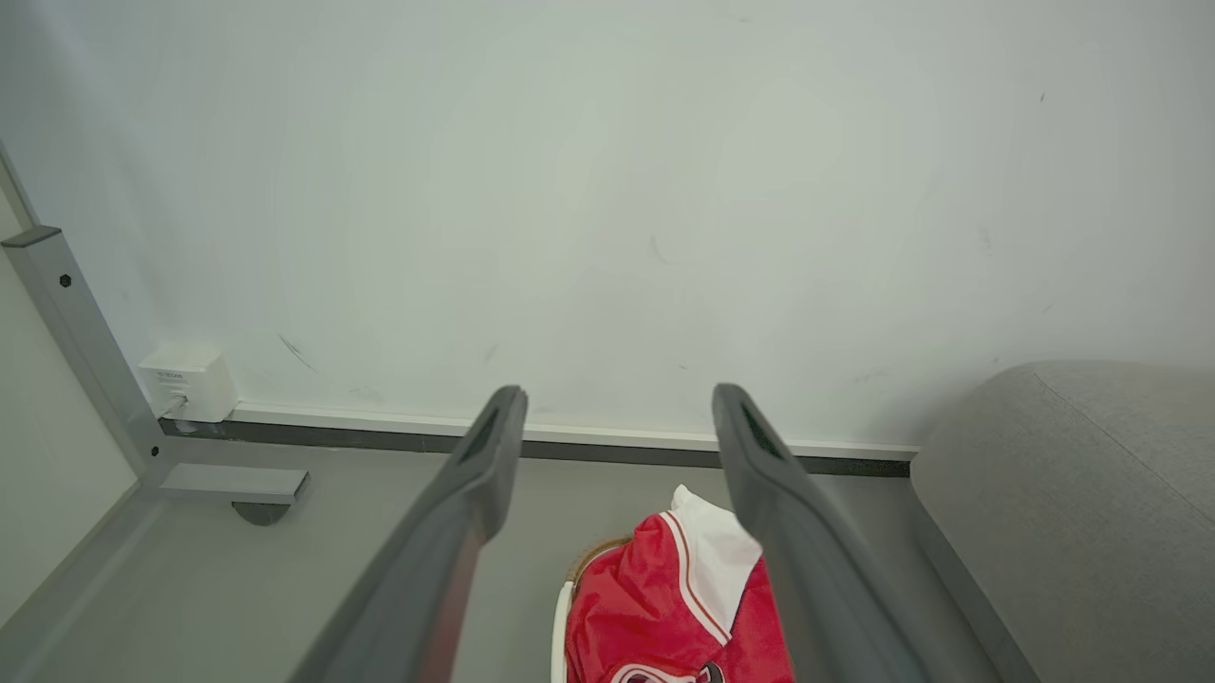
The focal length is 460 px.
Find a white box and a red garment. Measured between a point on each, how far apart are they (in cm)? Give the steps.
White box: pixel (183, 371), depth ≈ 59.4 cm
Red garment: pixel (647, 636), depth ≈ 41.5 cm
Offset across the image ≈ 64.4 cm
Depth offset = 59.4 − 41.5 = 17.9 cm
Straight-line distance = √(offset across the image² + depth offset²) = √(64.4² + 17.9²) = 66.8 cm
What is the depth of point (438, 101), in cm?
47.9
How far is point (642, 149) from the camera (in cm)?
51.4
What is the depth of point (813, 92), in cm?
48.7
